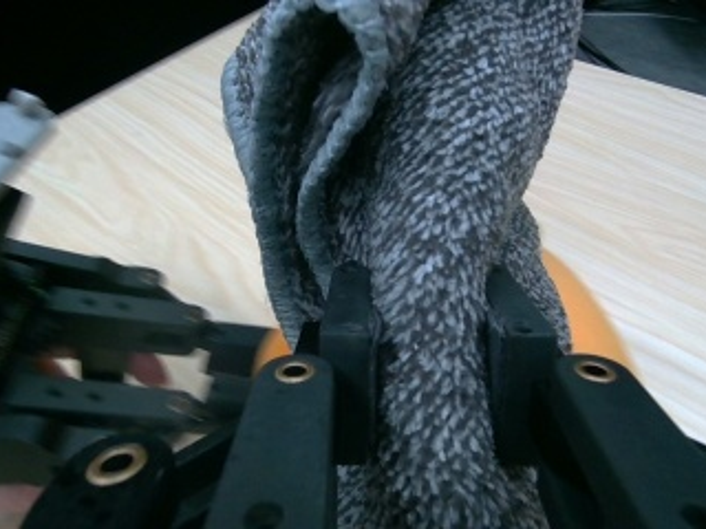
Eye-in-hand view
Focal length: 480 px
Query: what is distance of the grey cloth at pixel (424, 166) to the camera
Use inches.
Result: It's 3.1 in away.
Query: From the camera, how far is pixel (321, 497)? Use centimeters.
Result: The camera is 4.7 cm from pixel (321, 497).
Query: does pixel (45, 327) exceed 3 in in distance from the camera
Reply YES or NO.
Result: YES
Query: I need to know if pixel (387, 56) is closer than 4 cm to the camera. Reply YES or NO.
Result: NO
